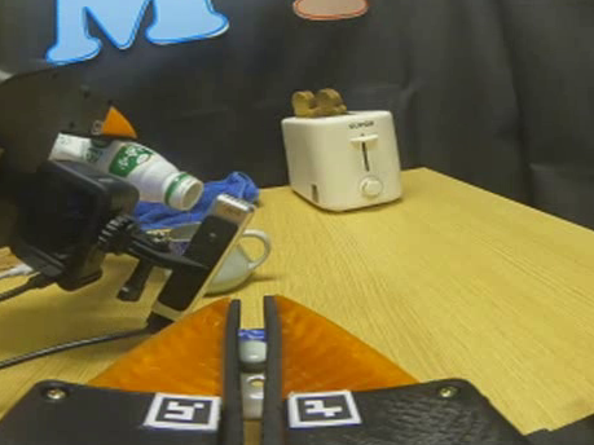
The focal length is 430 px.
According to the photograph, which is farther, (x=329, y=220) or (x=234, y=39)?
(x=234, y=39)

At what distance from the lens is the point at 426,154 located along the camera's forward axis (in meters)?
0.82

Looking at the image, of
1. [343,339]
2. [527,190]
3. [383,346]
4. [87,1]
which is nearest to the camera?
[343,339]

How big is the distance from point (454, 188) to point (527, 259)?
0.31 meters

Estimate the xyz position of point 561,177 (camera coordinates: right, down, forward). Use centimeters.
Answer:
(49.9, -7.7, 68.0)

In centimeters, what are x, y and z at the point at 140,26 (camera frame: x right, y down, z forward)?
(-26.5, -39.4, 64.1)

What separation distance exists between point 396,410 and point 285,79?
73.0 cm

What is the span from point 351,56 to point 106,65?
1.479ft

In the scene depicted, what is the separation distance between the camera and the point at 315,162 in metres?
0.57

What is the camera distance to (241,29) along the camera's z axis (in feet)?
2.21

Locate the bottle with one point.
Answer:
[126, 168]

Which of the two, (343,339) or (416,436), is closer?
(416,436)

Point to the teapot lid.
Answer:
(251, 348)

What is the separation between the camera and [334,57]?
729mm

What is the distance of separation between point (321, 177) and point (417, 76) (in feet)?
1.23

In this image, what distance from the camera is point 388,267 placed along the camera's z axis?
1.209 feet

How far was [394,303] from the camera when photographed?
0.30 m

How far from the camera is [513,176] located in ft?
2.47

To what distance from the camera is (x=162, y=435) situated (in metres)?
0.07
